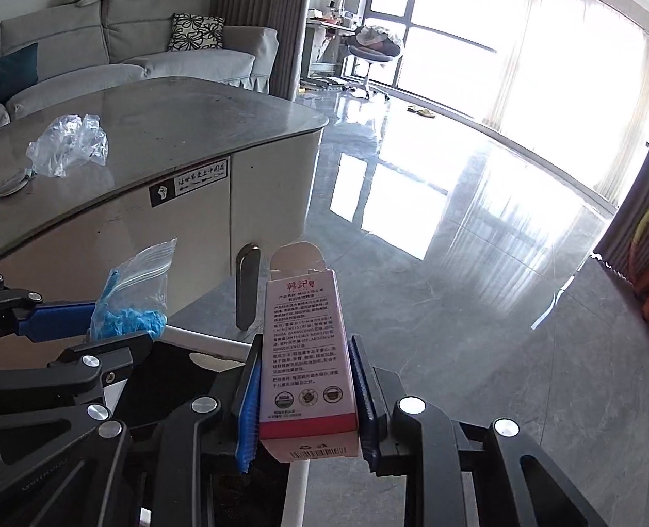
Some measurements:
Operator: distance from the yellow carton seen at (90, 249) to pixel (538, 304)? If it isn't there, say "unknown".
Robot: unknown
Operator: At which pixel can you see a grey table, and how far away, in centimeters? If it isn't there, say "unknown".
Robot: (186, 122), 42.1cm
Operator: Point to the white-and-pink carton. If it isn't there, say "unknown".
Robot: (307, 369)
